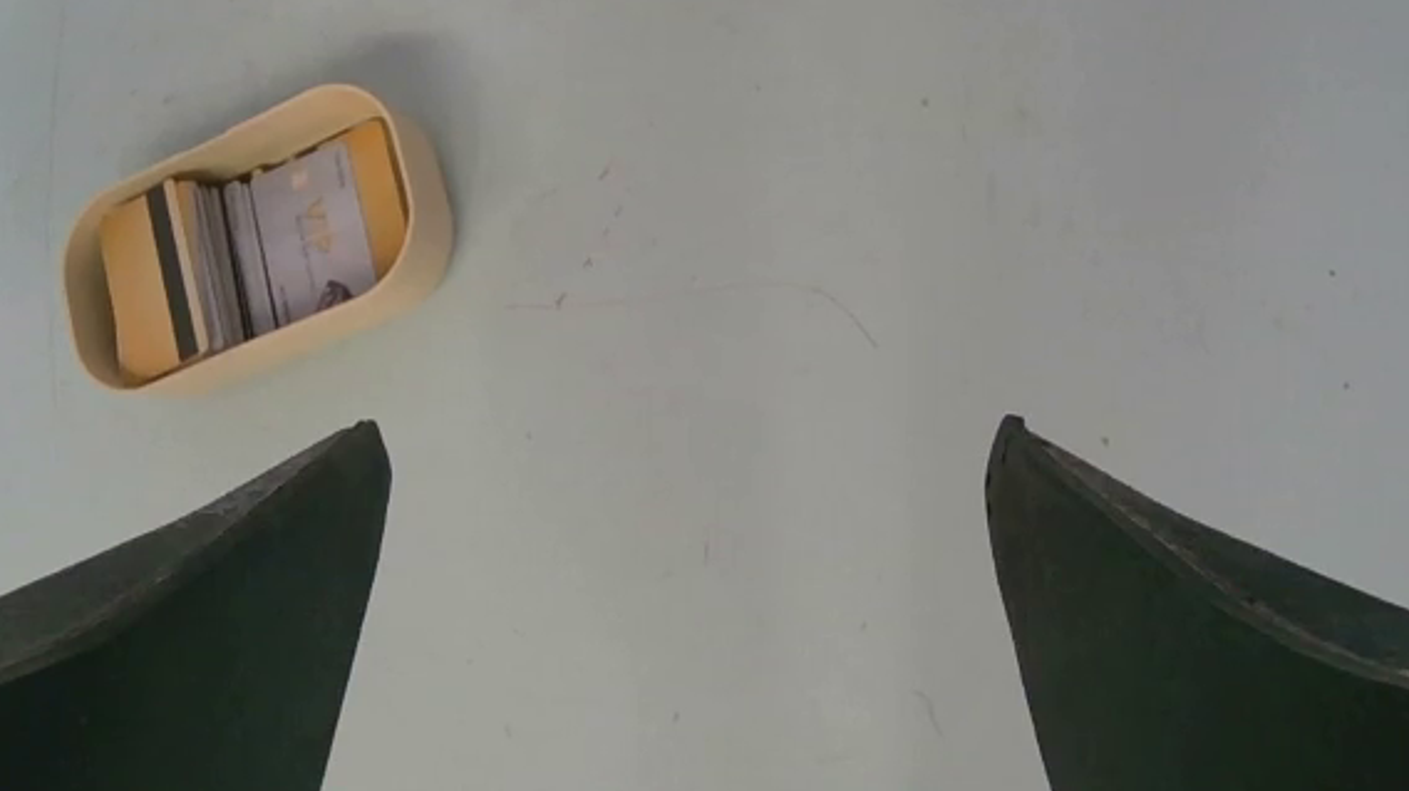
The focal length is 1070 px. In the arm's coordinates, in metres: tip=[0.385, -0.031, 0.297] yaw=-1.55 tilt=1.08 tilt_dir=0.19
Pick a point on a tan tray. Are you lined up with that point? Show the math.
Tan tray: at (331, 107)
Going straight down, the gripper lands at: (904, 486)
Offset right in the picture ≈ -0.251 m
Offset up in the picture ≈ 0.171 m
Picture right, in the arm's axes = (cos(yaw), sin(yaw)) = (cos(-1.55), sin(-1.55)) = (0.021, -1.000)
Picture up, in the arm's axes = (-sin(yaw), cos(yaw)) = (1.000, 0.021)
Move = offset right * picture right + offset up * picture up = -0.251 * (0.021, -1.000) + 0.171 * (1.000, 0.021) = (0.166, 0.255) m
New position = tip + move = (0.385, -0.031) + (0.166, 0.255) = (0.551, 0.224) m
Distance to move = sqrt(0.166^2 + 0.255^2) = 0.304 m
Lined up (within 0.02 m)? 0.304 >= 0.02, so no
